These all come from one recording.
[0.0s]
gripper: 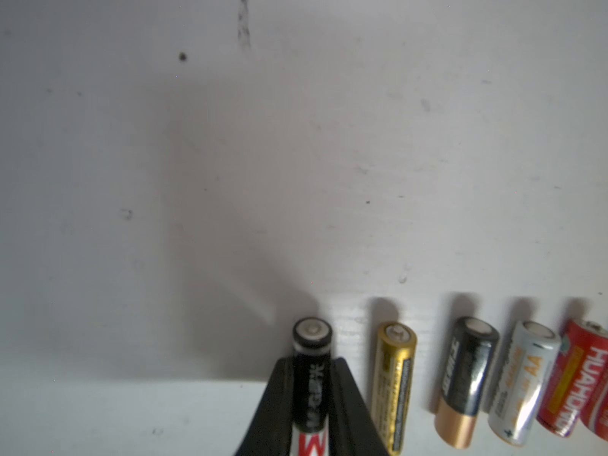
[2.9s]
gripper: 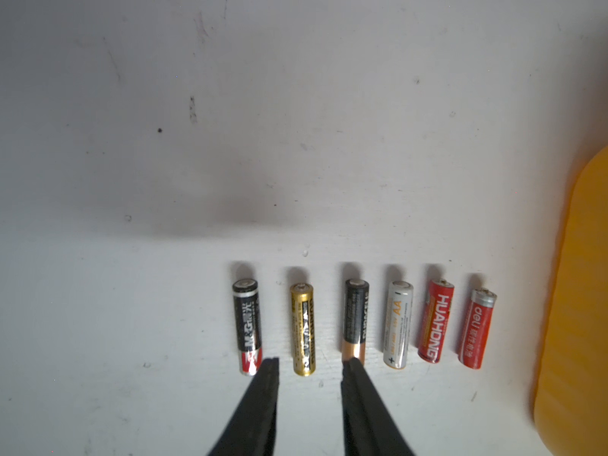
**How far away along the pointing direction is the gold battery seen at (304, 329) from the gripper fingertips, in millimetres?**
39 mm forward.

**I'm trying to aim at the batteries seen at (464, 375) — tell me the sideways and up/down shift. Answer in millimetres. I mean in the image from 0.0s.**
Jog 56 mm right and 2 mm down.

